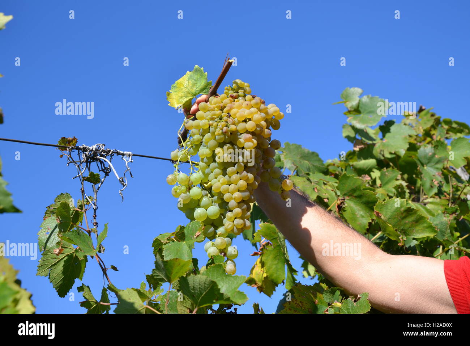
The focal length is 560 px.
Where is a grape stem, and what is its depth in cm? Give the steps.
Location: (209, 93)
Edges: (178, 143), (232, 59)
Apparent size = √((232 − 178)² + (143 − 59)²) = 100 px
Actual size ≈ 15.0 cm
Depth = focal length × actual size ÷ apparent size = 560 × 15.0 ÷ 100 = 84.0 cm
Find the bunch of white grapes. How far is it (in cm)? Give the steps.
Location: (227, 165)
Edges: (210, 256), (244, 82)
Apparent size = √((244 − 210)² + (256 − 82)²) = 177 px
Actual size ≈ 24.8 cm
Depth = focal length × actual size ÷ apparent size = 560 × 24.8 ÷ 177 = 78.5 cm
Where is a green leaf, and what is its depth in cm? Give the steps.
Location: (405, 218)
Edges: (377, 202), (434, 235)
Apparent size = √((434 − 377)² + (235 − 202)²) = 66 px
Actual size ≈ 13.1 cm
Depth = focal length × actual size ÷ apparent size = 560 × 13.1 ÷ 66 = 111.2 cm
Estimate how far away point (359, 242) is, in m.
0.961
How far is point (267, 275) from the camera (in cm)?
114.6
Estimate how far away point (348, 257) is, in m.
0.930
